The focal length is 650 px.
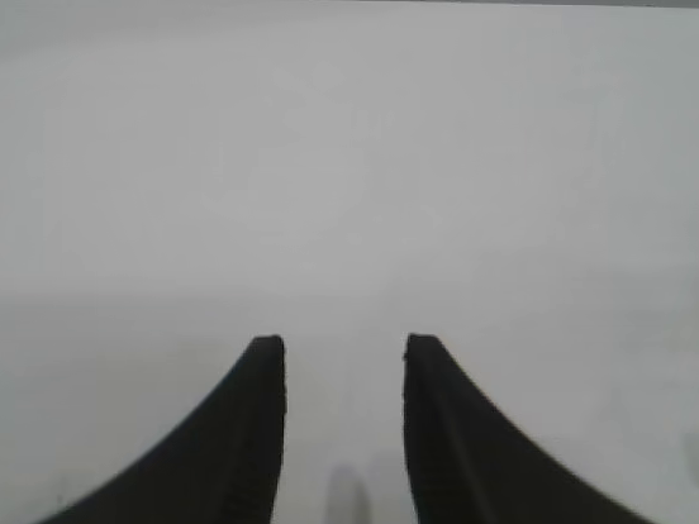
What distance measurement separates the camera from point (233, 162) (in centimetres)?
25.8

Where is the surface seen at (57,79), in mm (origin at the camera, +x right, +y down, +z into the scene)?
(-128, -81, 286)

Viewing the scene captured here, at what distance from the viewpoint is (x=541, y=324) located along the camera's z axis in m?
0.22

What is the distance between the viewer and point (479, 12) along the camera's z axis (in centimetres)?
36.4

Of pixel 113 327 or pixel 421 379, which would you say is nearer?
pixel 421 379

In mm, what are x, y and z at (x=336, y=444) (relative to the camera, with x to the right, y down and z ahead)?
(-4, 51, 184)

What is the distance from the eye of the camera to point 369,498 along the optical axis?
0.575 feet

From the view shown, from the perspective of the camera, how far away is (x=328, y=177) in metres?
0.26

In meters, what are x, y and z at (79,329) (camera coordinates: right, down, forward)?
(-0.082, 0.020, 0.199)

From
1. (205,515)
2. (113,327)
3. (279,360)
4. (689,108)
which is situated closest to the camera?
(205,515)

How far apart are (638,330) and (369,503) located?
0.360 feet

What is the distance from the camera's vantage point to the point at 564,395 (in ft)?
0.66

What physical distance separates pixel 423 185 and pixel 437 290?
0.05 metres

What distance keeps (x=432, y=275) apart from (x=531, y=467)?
152 millimetres

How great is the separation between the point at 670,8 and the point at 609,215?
0.21 meters

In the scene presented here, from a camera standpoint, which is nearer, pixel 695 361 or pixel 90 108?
pixel 695 361

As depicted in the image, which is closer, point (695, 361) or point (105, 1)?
point (695, 361)

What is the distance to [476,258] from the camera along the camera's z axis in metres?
0.24

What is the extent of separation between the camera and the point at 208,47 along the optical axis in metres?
0.31

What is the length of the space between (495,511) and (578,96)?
0.927ft

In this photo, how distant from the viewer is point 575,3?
389 millimetres

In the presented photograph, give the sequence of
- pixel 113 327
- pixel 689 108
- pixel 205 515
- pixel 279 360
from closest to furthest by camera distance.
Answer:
pixel 205 515
pixel 279 360
pixel 113 327
pixel 689 108

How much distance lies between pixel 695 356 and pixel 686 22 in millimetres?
247
